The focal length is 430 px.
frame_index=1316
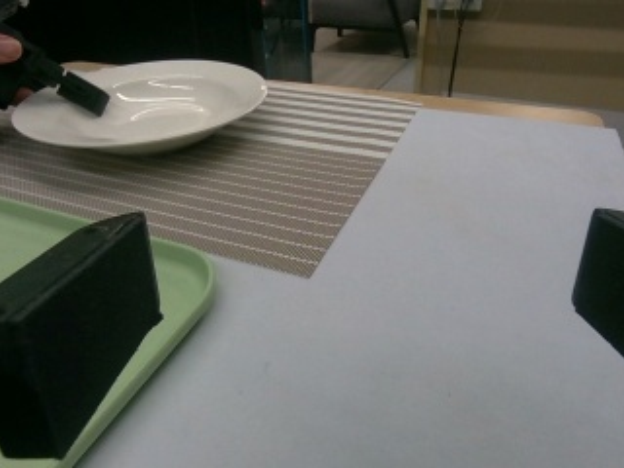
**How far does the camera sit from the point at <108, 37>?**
1237 millimetres

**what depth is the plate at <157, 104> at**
449 millimetres

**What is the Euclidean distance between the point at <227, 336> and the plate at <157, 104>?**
326 millimetres

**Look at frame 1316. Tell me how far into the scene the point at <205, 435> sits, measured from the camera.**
168 millimetres

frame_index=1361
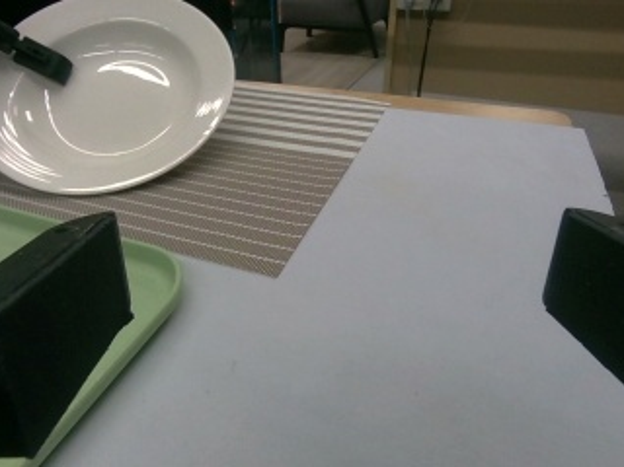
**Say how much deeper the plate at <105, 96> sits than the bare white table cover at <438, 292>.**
133 millimetres

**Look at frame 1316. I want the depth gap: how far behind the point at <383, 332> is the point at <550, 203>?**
78 millimetres

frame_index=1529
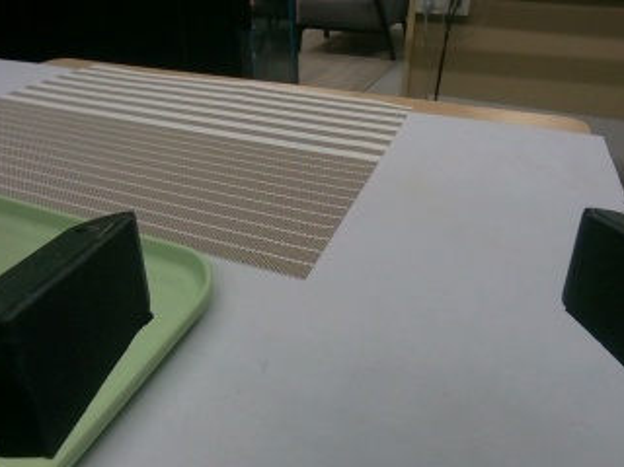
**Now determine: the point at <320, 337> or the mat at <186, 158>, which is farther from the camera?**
the mat at <186, 158>

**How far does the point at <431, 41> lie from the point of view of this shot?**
1405 millimetres

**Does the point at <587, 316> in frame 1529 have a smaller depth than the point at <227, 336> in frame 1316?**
yes

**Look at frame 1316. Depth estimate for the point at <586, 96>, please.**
1325 millimetres

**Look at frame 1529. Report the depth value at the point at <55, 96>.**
496 millimetres

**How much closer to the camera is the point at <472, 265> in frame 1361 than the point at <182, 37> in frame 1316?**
1150 millimetres

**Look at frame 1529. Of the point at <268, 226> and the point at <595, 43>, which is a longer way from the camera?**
the point at <595, 43>

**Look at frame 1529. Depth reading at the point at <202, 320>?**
217 millimetres

